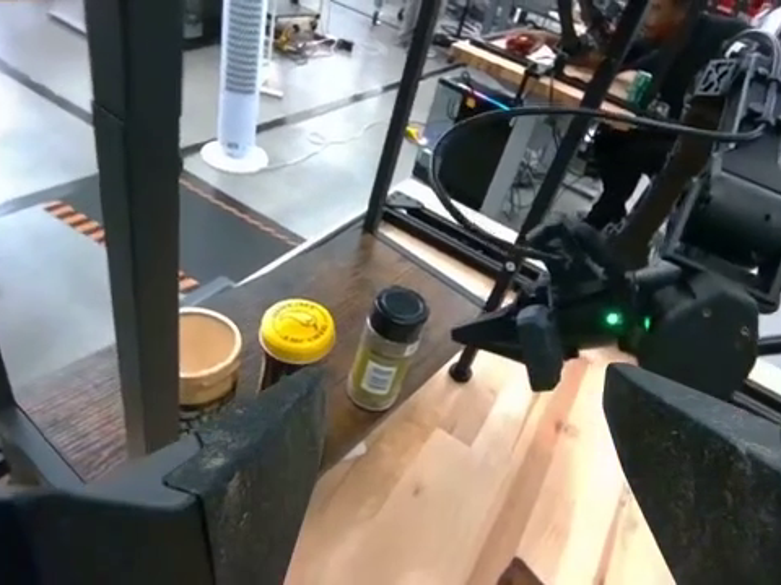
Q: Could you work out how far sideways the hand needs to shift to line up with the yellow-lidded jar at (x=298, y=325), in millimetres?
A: Left: 87 millimetres.
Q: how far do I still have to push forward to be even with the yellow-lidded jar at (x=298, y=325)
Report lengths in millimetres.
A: ~232 millimetres.
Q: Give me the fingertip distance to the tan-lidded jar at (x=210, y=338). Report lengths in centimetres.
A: ~25.5 centimetres.
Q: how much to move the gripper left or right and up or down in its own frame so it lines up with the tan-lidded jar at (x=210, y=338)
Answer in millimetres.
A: Left: 136 millimetres, down: 80 millimetres.
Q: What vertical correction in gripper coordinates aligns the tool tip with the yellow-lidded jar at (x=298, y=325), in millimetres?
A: Down: 84 millimetres.
